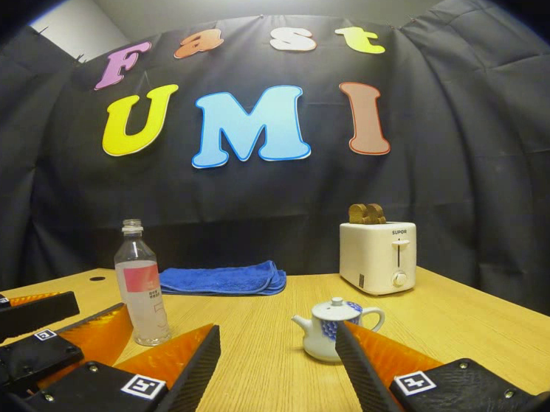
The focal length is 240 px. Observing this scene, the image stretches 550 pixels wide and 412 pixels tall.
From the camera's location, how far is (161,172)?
2.194 ft

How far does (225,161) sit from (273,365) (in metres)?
0.60

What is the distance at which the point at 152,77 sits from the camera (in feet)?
2.30

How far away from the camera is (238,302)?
460mm

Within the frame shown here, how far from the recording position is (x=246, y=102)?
2.255 feet

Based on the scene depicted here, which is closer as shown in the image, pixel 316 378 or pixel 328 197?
pixel 316 378

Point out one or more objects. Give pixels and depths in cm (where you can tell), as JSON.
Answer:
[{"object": "teapot", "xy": [329, 328], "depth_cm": 22.0}, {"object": "table", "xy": [488, 338]}, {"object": "toaster", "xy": [378, 256], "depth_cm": 42.4}, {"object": "blue towel", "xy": [223, 278], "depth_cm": 56.3}]

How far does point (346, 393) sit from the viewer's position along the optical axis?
0.15 meters

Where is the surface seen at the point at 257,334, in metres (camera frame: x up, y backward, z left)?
(-0.222, -0.310, 0.028)

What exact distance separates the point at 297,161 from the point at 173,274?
1.653 feet

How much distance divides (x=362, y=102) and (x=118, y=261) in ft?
2.72

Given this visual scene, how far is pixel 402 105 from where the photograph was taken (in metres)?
0.70

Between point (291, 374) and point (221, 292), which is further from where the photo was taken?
point (221, 292)

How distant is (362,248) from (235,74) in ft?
2.43

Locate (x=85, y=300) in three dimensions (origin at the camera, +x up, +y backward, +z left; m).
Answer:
(-0.247, -0.389, 0.468)

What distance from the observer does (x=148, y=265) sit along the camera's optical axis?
26.0cm

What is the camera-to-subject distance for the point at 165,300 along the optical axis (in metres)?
0.46

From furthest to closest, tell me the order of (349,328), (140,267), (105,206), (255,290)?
(105,206), (255,290), (140,267), (349,328)
